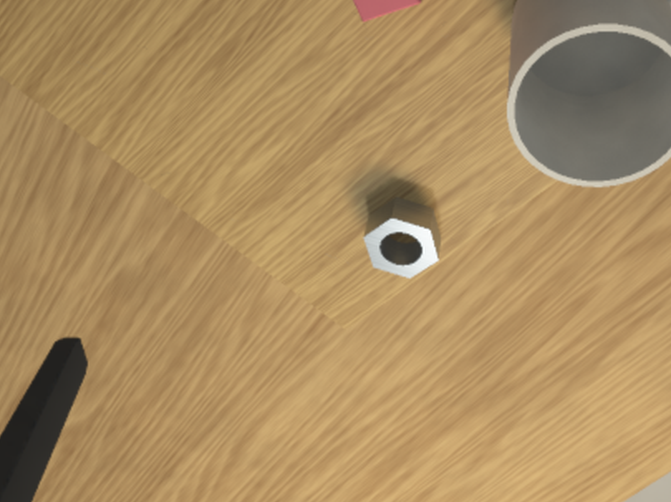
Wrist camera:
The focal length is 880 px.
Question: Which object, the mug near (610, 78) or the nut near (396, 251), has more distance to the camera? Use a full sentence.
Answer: Between the mug near (610, 78) and the nut near (396, 251), the one lying at greater depth is the nut.

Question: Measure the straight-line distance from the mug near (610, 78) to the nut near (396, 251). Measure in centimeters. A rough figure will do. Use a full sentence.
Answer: The distance of the mug near (610, 78) from the nut near (396, 251) is about 16 cm.

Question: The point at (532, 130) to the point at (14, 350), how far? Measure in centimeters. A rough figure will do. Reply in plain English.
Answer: Straight-line distance, the point at (532, 130) to the point at (14, 350): 42 cm.

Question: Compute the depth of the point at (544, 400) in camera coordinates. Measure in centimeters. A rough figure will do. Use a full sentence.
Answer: In this image, the depth of the point at (544, 400) is roughly 59 cm.

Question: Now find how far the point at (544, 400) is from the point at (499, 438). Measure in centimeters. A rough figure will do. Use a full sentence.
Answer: The 3D distance between the point at (499, 438) and the point at (544, 400) comes to 5 cm.

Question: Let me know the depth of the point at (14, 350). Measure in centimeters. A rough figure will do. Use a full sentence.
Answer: The z-distance from the camera to the point at (14, 350) is 65 cm.

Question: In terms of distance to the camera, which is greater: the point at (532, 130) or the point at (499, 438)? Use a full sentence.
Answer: For the point at (532, 130) versus the point at (499, 438), the deeper object is the point at (499, 438).

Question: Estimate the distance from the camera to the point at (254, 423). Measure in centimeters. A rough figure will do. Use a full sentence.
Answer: The point at (254, 423) lies at roughly 66 cm from the camera.

